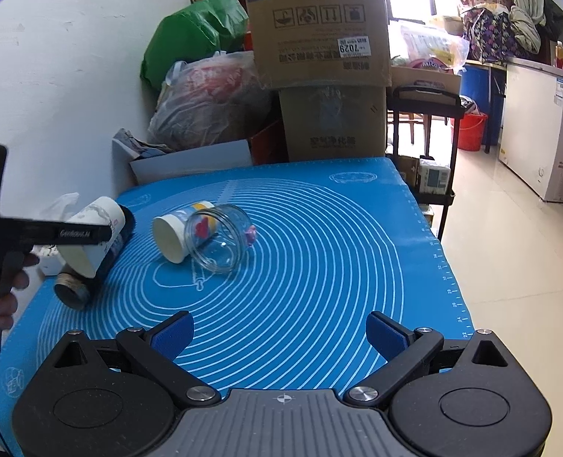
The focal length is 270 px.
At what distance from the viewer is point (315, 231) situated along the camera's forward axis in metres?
0.39

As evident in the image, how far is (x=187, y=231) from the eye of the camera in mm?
340

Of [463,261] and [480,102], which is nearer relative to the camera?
[463,261]

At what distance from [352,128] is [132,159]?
2.039 feet

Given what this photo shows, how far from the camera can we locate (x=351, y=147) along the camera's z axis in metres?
0.62

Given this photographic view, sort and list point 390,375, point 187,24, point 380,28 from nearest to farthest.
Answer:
point 390,375
point 380,28
point 187,24

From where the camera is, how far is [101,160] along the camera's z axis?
0.60 meters

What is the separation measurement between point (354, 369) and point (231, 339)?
0.404ft

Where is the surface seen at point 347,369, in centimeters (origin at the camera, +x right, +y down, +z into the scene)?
(5.8, 12.1, 21.2)

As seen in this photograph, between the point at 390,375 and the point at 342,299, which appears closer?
the point at 390,375

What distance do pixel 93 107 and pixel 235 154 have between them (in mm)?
421

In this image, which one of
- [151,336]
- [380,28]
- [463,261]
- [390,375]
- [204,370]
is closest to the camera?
[390,375]

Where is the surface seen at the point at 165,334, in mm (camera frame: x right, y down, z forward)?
(-47, 42, 99)

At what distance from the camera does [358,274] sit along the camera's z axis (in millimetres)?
306

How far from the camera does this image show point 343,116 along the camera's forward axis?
0.59 meters

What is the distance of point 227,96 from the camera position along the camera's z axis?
2.052 ft

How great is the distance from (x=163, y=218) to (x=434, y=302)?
339mm

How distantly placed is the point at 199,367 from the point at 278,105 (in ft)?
2.29

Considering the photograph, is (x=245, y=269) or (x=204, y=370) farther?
(x=245, y=269)

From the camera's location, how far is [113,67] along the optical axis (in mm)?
594

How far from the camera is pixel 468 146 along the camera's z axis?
176.2 cm

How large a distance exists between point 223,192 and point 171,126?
294 mm

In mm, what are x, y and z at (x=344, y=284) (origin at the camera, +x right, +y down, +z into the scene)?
(70, 61, 296)
